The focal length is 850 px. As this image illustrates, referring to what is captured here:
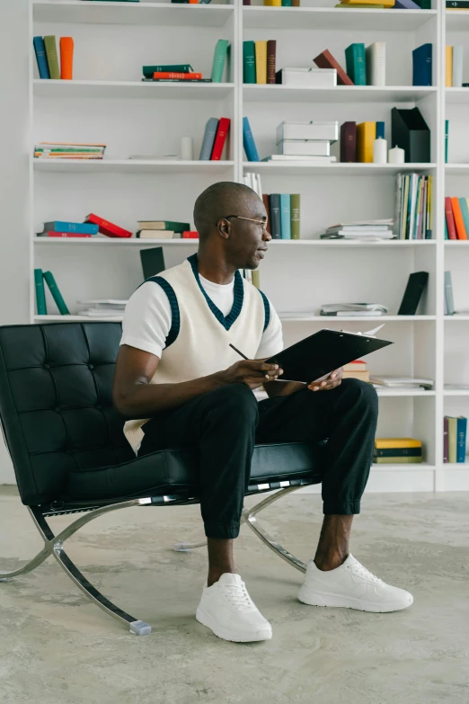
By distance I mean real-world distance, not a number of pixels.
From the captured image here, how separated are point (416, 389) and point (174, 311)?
2065mm

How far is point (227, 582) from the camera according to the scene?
1999 millimetres

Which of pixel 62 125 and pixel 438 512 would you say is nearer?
pixel 438 512

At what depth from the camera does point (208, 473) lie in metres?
1.97

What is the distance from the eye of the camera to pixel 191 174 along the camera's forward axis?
414cm

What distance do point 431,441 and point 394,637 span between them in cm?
213

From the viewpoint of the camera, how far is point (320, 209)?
4234 millimetres

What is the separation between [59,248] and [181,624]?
2.44 meters

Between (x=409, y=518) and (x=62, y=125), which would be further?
(x=62, y=125)

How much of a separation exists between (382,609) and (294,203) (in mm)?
2229

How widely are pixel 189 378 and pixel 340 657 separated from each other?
797mm

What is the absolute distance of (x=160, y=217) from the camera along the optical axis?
4.16 meters

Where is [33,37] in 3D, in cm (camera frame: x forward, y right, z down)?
(383, -90, -141)

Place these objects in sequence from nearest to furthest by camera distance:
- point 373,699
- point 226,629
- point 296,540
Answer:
point 373,699, point 226,629, point 296,540

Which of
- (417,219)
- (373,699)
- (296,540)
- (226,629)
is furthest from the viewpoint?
(417,219)

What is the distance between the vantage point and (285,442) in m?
2.21

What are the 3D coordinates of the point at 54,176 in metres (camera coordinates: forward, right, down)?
(4.10, -0.87, -0.84)

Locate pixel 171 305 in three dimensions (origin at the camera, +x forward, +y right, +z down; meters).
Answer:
(2.22, -0.16, -0.12)

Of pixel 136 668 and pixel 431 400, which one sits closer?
pixel 136 668

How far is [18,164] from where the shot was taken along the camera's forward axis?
13.3 feet

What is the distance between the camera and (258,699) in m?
1.65

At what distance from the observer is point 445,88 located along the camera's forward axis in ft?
13.0

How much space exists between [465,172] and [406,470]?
1.50m
